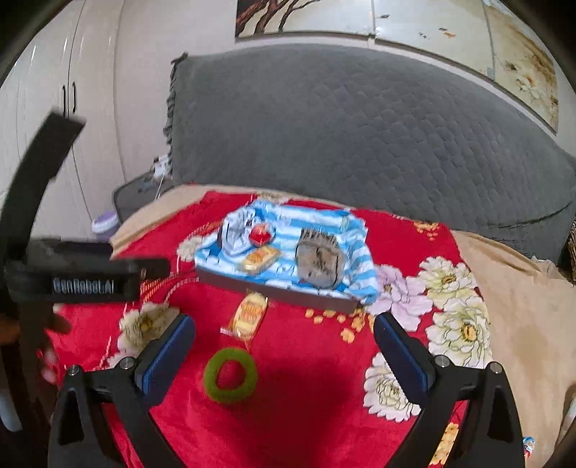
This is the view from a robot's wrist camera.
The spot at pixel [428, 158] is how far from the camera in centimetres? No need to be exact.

59 cm

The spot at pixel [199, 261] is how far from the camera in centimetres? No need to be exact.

39 cm

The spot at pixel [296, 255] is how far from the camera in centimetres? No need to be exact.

42 cm

